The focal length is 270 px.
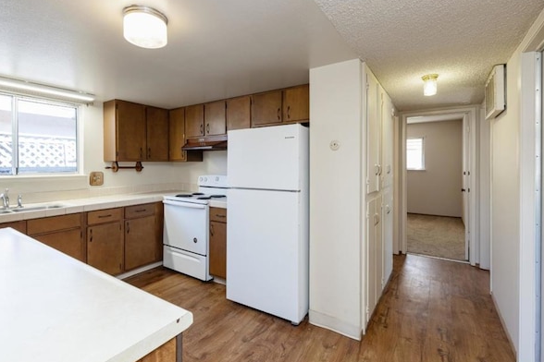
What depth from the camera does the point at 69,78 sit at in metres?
2.43

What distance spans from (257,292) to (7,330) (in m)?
1.95

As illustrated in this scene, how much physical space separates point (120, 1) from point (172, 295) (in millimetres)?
2449

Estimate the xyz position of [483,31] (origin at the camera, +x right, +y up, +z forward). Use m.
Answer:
(1.25, 0.89, 1.67)

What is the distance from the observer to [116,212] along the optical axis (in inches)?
115

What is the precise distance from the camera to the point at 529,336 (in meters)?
1.74

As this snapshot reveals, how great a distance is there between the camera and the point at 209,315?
93.0 inches

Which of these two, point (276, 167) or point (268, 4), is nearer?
point (268, 4)

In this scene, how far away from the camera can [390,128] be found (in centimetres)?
322

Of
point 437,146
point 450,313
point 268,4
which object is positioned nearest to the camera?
point 268,4

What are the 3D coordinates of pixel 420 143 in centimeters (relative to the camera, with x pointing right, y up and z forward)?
(363, 92, 687)

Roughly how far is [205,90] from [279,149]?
1202mm

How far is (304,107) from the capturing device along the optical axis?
2596 millimetres

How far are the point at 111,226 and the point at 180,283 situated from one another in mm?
962

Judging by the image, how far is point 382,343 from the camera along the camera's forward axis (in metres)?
2.03

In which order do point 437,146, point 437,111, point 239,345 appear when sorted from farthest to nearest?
point 437,146 > point 437,111 > point 239,345

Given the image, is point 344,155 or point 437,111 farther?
point 437,111

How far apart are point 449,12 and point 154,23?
153 centimetres

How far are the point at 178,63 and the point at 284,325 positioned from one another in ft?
7.42

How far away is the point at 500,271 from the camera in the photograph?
233cm

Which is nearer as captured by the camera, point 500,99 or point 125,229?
point 500,99

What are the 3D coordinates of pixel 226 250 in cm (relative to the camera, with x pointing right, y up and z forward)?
(-48, -73, 284)

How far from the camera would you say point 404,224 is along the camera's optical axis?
4041 mm
